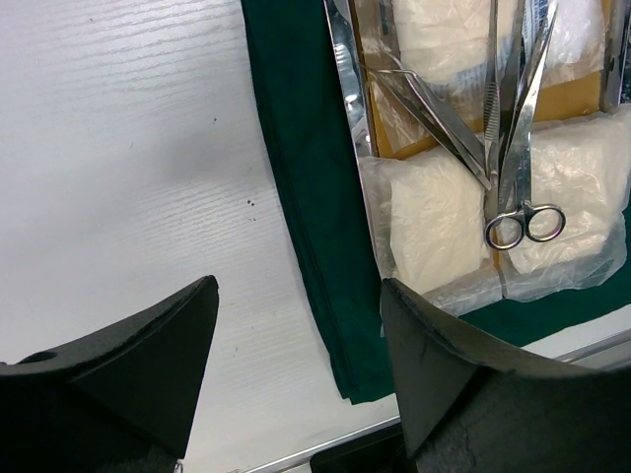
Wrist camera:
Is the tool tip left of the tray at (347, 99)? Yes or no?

Yes.

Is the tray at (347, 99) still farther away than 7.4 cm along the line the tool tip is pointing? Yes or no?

Yes.

